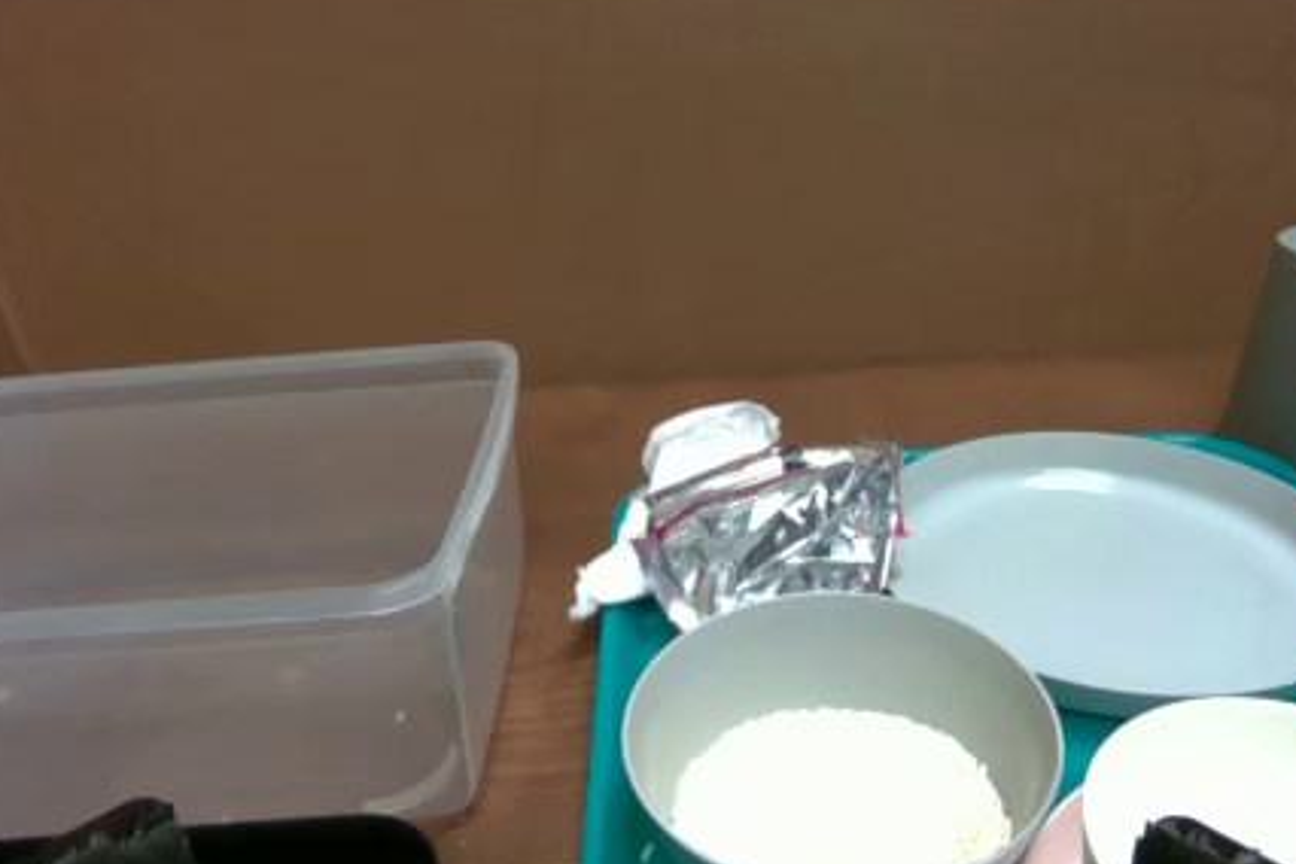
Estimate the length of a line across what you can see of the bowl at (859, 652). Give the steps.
Physical size ≈ 11.6 cm
Edge pixels: (642, 676), (1015, 862)
Size in pixels = √((1015 − 642)² + (862 − 676)²) = 417 px
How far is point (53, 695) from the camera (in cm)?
27.9
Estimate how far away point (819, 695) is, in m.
0.329
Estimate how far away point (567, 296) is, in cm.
61.0
